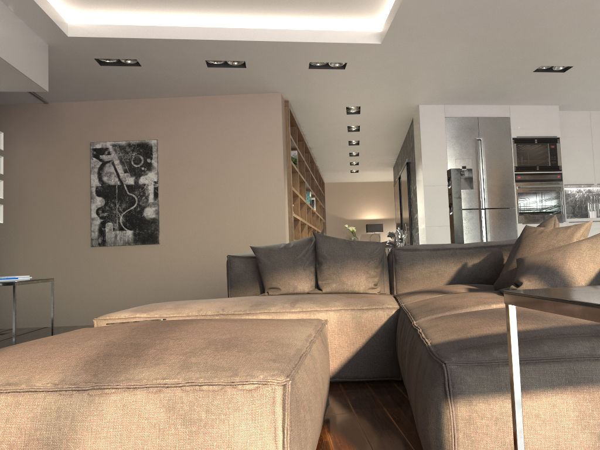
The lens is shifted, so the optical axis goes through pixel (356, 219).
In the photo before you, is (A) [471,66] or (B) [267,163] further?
(B) [267,163]

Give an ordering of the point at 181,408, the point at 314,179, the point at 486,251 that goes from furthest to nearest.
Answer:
the point at 314,179, the point at 486,251, the point at 181,408

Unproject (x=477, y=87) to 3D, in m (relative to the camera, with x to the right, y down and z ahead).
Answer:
(1.39, -1.52, 5.89)

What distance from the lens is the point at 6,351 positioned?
4.62ft

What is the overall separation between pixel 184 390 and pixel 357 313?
149 cm

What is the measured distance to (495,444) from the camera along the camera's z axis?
3.91 feet

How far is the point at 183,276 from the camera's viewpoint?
5.67 metres

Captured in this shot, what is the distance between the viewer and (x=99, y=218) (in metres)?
5.70

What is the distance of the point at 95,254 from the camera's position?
18.7ft

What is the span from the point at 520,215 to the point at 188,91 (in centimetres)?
428

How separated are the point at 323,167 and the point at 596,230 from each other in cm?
573

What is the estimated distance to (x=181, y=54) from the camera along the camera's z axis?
15.1 ft

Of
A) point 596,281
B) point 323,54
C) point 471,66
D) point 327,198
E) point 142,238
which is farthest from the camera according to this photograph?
point 327,198

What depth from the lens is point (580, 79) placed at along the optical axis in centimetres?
579

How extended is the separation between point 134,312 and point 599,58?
15.9 ft

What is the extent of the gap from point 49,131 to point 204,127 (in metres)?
1.75

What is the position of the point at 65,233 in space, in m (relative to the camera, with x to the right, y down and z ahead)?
(-3.23, 0.15, 5.72)

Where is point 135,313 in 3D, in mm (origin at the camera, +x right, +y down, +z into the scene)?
(-1127, 477, 2619)

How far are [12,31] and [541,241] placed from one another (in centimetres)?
387

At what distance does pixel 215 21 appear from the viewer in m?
4.42

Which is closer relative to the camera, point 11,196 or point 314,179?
point 11,196

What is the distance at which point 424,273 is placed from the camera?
10.7 feet

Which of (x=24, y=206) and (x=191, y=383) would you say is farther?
(x=24, y=206)
